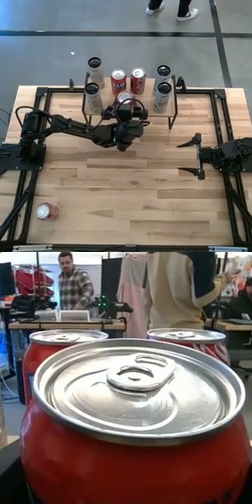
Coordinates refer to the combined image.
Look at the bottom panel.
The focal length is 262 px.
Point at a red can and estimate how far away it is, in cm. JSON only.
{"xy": [136, 452], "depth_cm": 5.8}
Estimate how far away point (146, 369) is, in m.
0.08
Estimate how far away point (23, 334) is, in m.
3.04
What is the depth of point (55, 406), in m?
0.07
